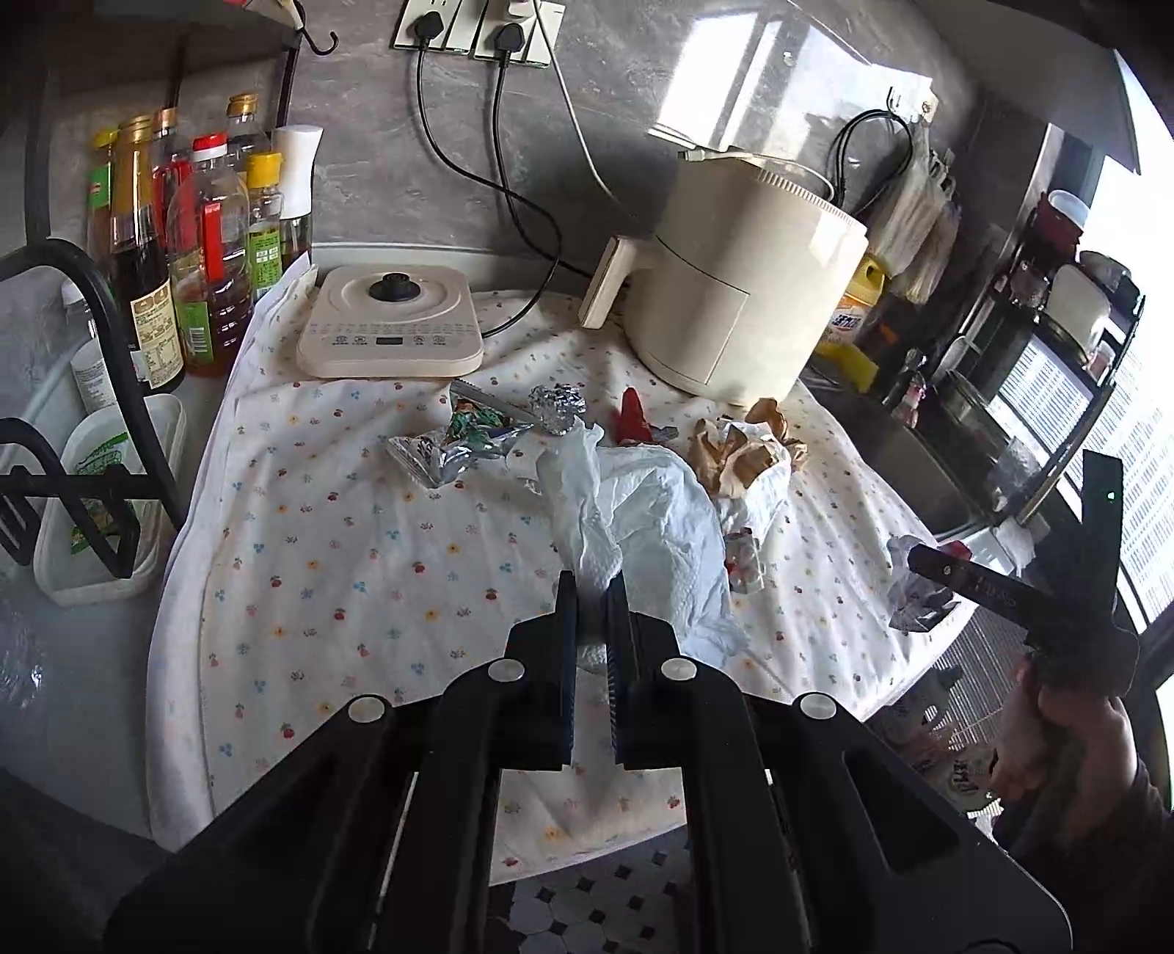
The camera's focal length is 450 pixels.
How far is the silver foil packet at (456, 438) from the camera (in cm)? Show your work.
Actual size ~ 8.3 cm
Edge pixels: (413, 477), (500, 400)
Apparent size = sqrt((500 - 413)**2 + (477 - 400)**2) = 116 px
Depth = focal length * actual size / apparent size = 450 * 8.3 / 116 = 32.2 cm
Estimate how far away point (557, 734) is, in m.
0.065
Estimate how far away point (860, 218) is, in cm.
60.3
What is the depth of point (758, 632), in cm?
28.1
